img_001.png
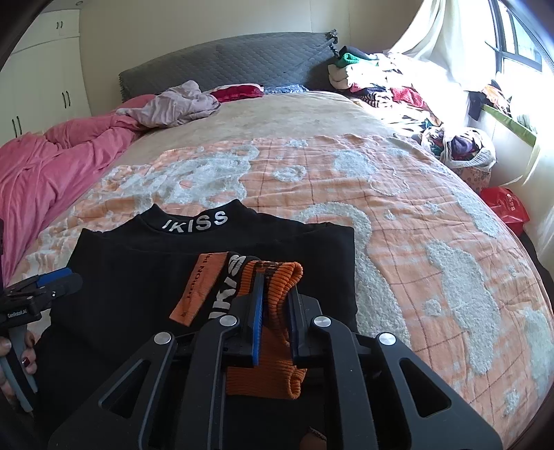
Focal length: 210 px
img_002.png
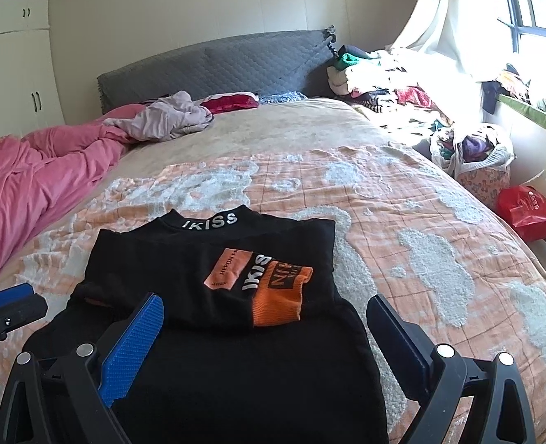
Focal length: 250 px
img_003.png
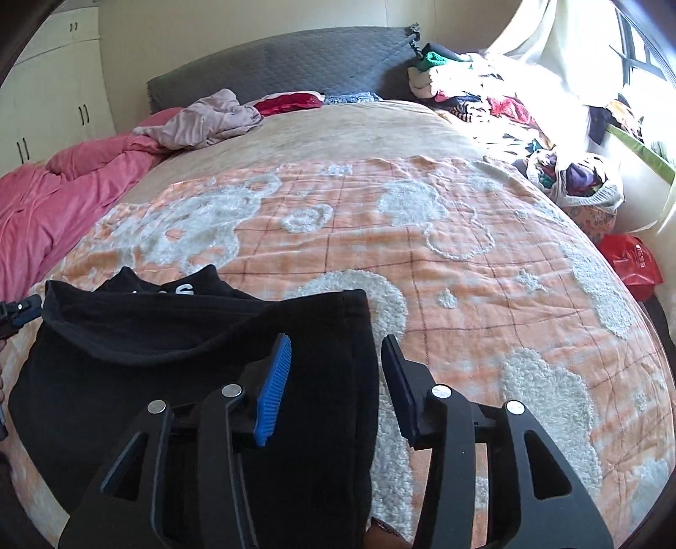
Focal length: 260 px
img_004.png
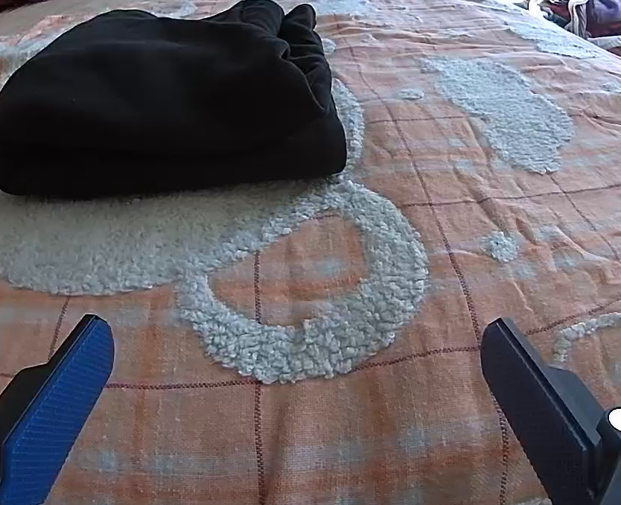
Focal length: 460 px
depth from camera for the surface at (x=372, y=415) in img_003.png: 4.9 in
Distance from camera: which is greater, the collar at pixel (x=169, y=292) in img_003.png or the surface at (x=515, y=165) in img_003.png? the surface at (x=515, y=165) in img_003.png
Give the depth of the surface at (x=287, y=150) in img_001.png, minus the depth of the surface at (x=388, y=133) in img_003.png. -6.6 in
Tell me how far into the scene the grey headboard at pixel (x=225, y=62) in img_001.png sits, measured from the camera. 57.1 in
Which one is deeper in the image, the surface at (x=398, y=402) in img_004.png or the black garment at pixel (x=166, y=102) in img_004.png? the black garment at pixel (x=166, y=102) in img_004.png
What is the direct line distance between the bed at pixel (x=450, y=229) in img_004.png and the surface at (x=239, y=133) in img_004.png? 4.2 in
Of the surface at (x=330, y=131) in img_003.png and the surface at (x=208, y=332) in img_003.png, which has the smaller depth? the surface at (x=208, y=332) in img_003.png
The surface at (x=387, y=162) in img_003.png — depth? 17.6 in
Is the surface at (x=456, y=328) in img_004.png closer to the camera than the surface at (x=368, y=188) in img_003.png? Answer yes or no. yes
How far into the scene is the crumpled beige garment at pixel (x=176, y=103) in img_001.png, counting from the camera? 34.2 in
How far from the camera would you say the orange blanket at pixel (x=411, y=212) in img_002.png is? 15.7 in
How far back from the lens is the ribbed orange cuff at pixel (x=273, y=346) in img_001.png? 3.6 in
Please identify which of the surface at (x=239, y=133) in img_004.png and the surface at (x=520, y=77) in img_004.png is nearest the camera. the surface at (x=239, y=133) in img_004.png
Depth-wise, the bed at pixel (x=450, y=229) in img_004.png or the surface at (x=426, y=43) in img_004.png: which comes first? the bed at pixel (x=450, y=229) in img_004.png
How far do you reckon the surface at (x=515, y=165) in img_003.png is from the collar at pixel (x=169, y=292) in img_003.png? 59.8 in
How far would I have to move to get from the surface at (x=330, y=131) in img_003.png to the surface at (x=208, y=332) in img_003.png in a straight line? 28.5 in
